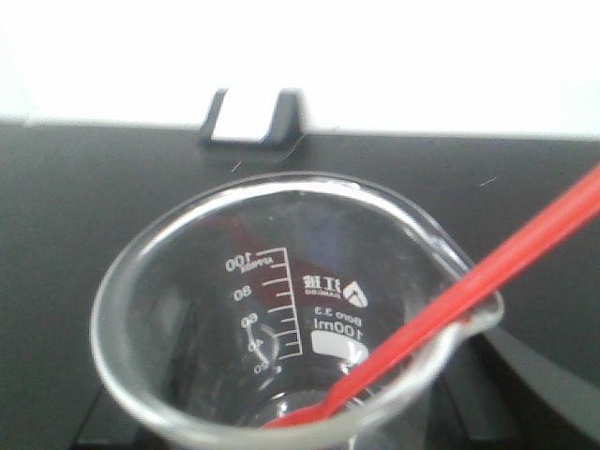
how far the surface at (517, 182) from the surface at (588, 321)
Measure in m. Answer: Approximately 0.211 m.
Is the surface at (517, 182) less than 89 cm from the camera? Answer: Yes
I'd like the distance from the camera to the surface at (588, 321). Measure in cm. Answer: Close to 36.6 cm.
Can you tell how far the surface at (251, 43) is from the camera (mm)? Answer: It's about 698 mm away.
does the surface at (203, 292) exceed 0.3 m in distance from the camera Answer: No
